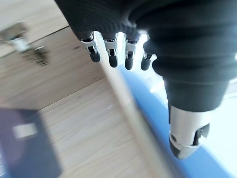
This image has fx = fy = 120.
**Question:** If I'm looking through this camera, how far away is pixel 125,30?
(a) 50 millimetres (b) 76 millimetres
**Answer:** b

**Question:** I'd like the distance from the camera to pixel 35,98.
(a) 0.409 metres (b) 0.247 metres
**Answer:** a

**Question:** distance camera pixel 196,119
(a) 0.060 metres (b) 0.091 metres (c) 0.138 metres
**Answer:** a

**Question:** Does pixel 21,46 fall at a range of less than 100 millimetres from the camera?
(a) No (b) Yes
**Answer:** a

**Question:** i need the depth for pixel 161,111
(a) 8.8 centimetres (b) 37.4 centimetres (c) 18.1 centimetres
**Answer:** c

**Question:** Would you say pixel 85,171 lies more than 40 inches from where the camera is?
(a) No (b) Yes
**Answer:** a

